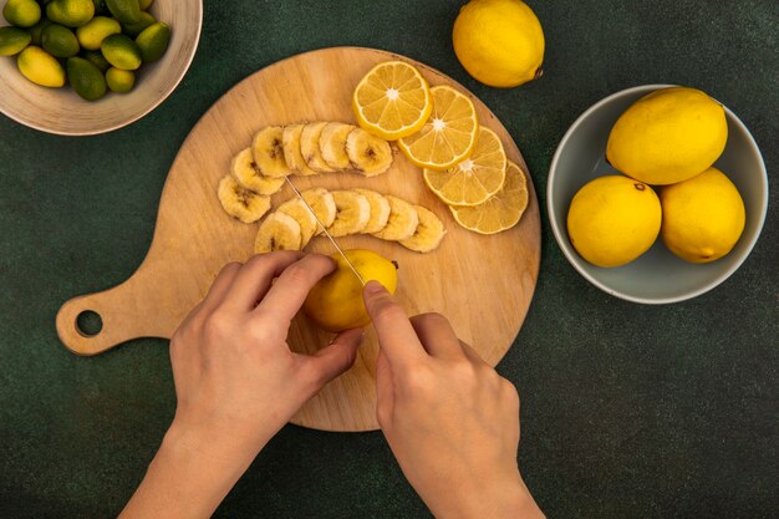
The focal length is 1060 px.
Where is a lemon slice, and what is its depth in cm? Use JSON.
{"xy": [472, 173], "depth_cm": 77.2}
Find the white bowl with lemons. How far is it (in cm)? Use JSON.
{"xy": [656, 259], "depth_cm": 77.5}
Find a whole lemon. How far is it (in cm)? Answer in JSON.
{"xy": [668, 136], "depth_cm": 69.9}
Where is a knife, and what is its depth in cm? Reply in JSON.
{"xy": [325, 230], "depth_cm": 75.8}
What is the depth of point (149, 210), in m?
0.812
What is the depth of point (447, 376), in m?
0.630
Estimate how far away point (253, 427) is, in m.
0.675
